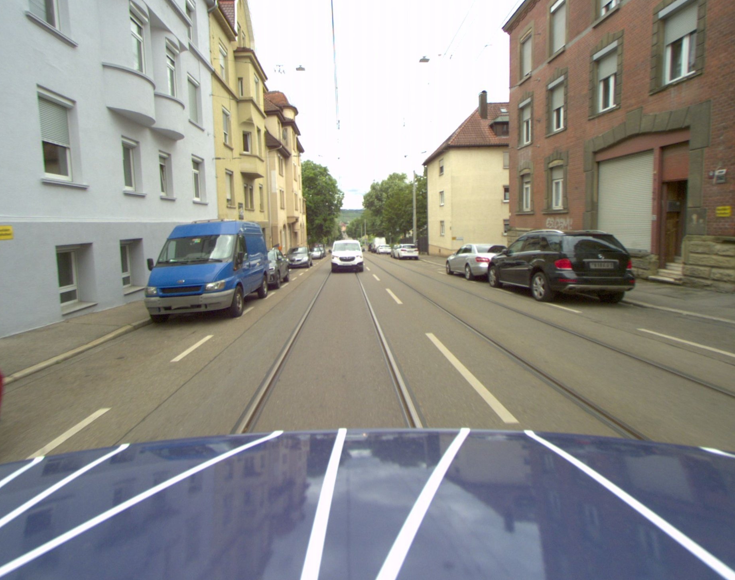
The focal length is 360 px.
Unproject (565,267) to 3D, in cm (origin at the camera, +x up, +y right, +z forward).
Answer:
(55, 438, 847)

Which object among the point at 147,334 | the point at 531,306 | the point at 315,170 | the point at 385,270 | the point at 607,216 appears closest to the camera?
the point at 147,334

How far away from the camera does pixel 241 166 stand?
20.3 m

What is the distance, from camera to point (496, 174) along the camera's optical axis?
2992cm

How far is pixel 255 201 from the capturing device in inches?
936

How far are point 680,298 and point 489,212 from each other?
2218cm

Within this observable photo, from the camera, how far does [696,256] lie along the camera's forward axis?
9689 millimetres

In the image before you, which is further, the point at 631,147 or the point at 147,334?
the point at 631,147

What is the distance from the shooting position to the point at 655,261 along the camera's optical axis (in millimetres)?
11080

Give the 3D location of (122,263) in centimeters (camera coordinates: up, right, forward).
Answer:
(79, -721, 1011)

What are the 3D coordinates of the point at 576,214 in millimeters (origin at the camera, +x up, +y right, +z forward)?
(2934, 7937, 14265)

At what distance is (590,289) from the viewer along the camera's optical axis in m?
8.35

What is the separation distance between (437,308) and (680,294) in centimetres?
625

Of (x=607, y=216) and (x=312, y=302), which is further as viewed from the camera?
(x=607, y=216)

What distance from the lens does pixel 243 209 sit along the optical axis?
20719mm

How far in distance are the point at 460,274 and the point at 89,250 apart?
1299cm

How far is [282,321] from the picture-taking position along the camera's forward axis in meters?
8.11

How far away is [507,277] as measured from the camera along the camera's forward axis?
11.1 m

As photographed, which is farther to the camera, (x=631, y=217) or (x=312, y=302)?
(x=631, y=217)

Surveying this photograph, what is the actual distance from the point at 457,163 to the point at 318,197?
33695mm

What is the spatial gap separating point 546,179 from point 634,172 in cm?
467

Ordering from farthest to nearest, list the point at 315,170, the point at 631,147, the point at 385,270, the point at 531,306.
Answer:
the point at 315,170 → the point at 385,270 → the point at 631,147 → the point at 531,306

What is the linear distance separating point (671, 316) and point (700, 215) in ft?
11.1
